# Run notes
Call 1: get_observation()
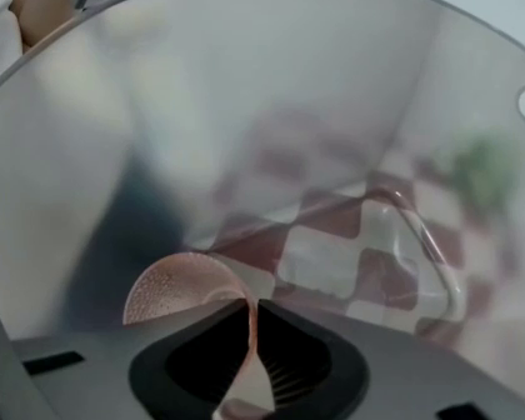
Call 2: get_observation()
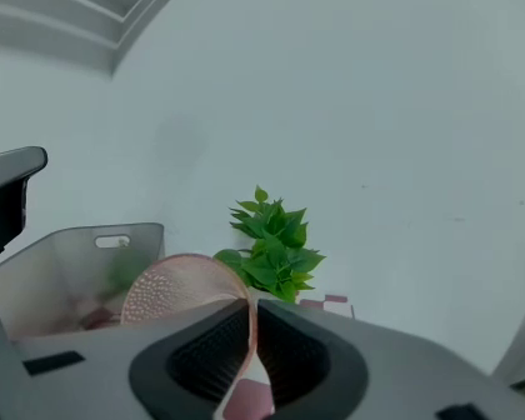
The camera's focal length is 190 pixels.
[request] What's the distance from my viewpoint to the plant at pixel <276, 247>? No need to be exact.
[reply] 398 mm.
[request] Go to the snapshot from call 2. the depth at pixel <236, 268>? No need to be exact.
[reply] Roughly 378 mm.
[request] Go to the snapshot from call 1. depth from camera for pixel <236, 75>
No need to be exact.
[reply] 101 mm from the camera.
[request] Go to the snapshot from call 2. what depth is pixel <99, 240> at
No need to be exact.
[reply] I'd say 336 mm.
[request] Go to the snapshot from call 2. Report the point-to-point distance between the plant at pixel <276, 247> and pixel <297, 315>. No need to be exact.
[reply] They're about 317 mm apart.
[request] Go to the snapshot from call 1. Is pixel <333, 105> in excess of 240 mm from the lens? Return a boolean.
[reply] False
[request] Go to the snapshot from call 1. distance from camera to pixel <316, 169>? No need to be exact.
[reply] Approximately 206 mm.
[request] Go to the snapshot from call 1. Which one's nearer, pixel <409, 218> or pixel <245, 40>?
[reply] It's pixel <245, 40>.
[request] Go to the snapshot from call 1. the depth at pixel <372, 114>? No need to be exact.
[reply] Approximately 160 mm.
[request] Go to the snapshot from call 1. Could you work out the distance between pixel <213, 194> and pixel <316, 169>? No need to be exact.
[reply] Roughly 116 mm.
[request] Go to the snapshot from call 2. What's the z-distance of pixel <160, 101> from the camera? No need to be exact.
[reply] That's 553 mm.
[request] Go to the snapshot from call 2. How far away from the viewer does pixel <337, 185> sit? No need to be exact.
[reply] Estimated at 463 mm.
